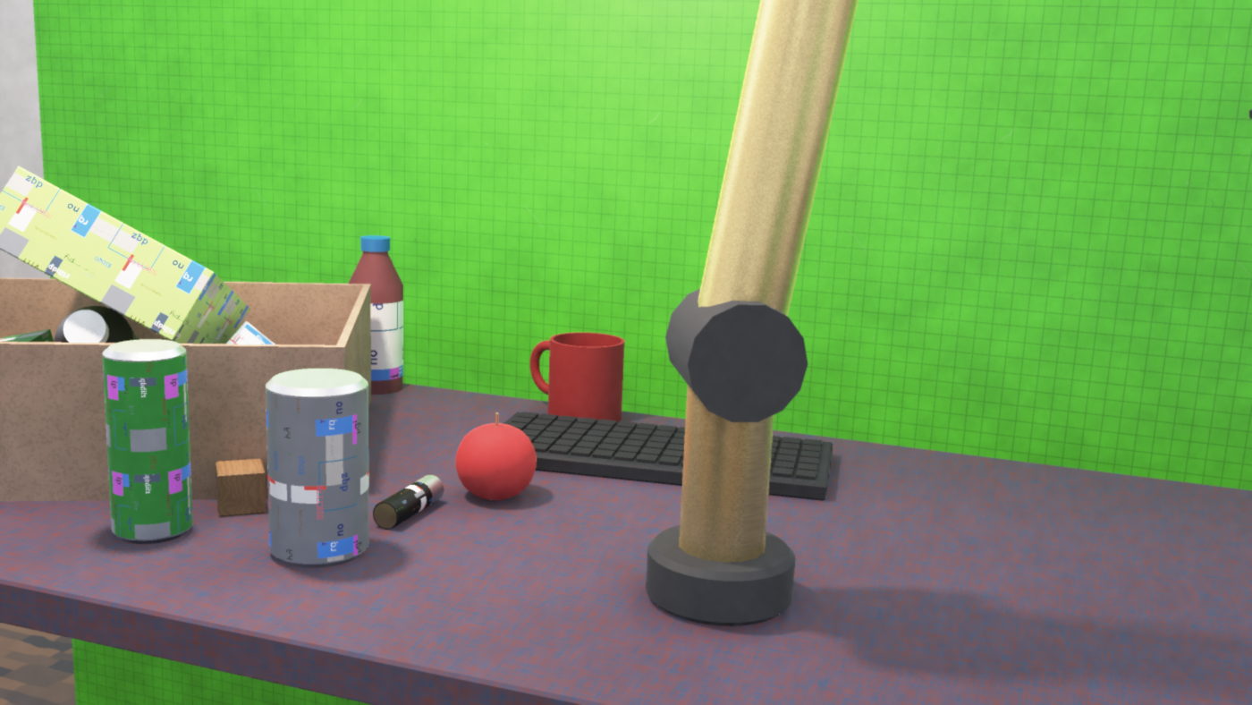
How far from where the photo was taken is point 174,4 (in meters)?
1.536

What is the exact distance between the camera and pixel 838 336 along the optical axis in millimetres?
1339

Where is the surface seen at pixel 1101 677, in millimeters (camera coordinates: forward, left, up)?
(682, -272, -186)

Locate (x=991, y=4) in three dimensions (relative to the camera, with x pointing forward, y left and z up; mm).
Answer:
(1225, -375, 356)

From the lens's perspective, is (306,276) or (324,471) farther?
(306,276)

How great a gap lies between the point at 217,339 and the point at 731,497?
1.789ft

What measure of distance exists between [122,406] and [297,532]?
14.6 centimetres

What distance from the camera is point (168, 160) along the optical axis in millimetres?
1583

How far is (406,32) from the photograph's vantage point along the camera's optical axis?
1439 mm

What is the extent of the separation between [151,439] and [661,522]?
14.43 inches

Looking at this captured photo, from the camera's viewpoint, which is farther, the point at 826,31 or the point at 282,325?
the point at 282,325

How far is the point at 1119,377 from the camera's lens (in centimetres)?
125.2

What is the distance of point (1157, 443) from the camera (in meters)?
1.252

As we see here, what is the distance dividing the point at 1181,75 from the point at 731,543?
2.512 ft

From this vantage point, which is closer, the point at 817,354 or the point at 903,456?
the point at 903,456

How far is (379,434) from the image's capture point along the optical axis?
110.0 cm

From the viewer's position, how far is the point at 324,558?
787 mm
